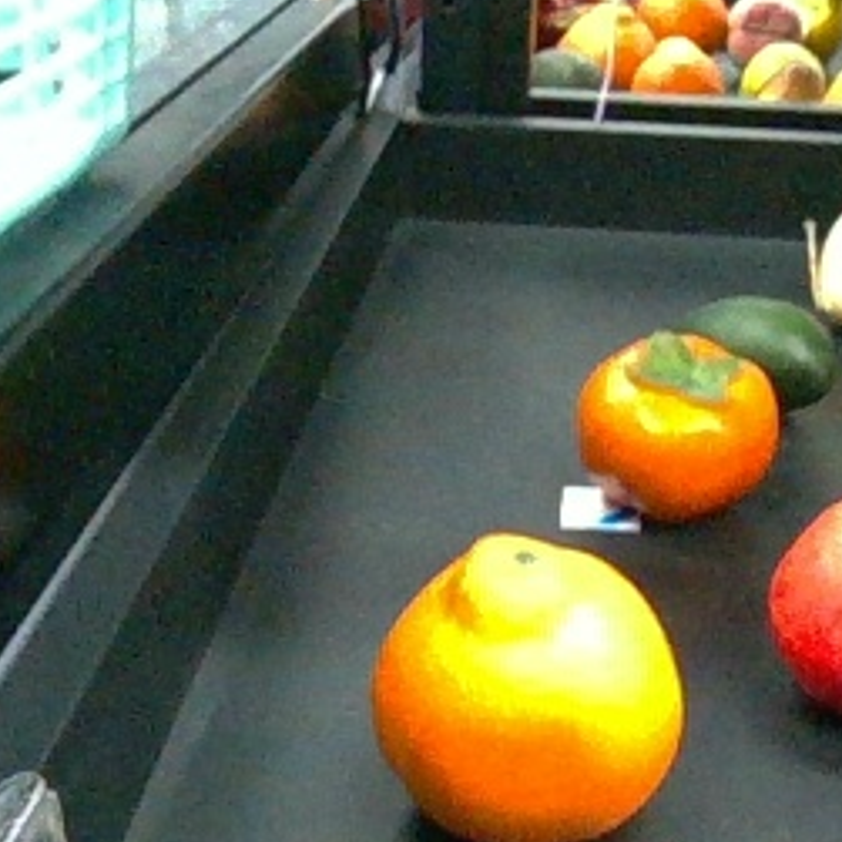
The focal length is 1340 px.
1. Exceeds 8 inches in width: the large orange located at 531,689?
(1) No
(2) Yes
1
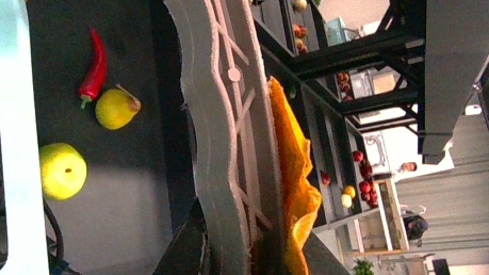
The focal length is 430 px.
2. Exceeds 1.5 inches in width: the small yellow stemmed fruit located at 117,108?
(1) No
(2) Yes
2
